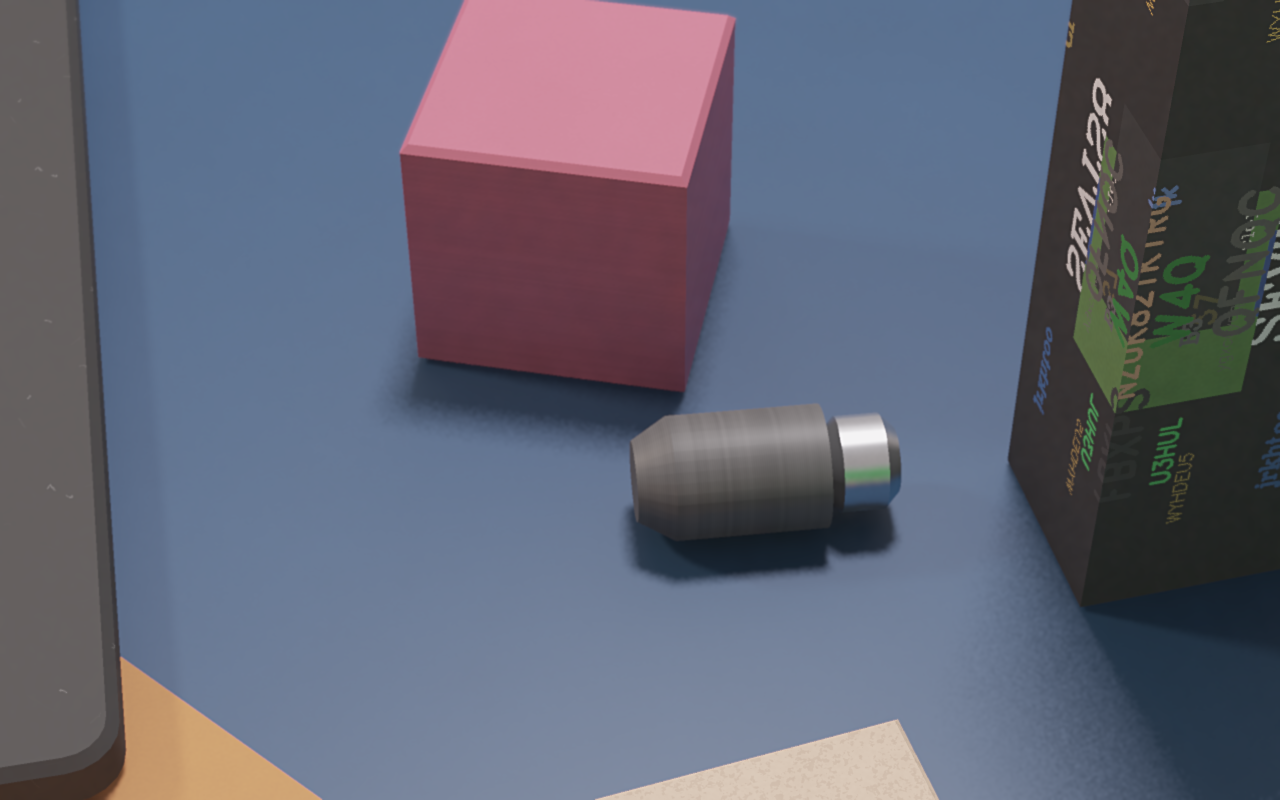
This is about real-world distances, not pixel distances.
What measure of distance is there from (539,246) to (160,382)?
86mm

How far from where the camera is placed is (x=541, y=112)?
474mm

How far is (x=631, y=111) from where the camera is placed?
1.556 ft

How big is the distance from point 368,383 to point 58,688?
0.334ft

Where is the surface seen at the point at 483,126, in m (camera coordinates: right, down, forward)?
(-0.030, -0.053, 0.471)

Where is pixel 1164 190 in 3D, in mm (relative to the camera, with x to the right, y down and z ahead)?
(83, -33, 387)

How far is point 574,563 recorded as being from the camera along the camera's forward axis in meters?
0.464

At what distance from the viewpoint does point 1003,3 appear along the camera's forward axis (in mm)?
597

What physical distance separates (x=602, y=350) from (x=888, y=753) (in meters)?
0.175

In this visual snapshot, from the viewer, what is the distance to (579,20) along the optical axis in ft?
1.628

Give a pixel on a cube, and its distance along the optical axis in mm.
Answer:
(571, 188), 465 mm

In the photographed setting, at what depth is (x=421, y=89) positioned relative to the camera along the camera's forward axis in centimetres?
57.3

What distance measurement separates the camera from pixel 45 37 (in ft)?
1.860

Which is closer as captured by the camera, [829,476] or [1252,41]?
[1252,41]

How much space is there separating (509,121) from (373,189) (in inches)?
3.21

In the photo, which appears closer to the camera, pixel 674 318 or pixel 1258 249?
pixel 1258 249

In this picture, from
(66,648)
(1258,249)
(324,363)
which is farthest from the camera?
(324,363)

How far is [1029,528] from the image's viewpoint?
0.470 m
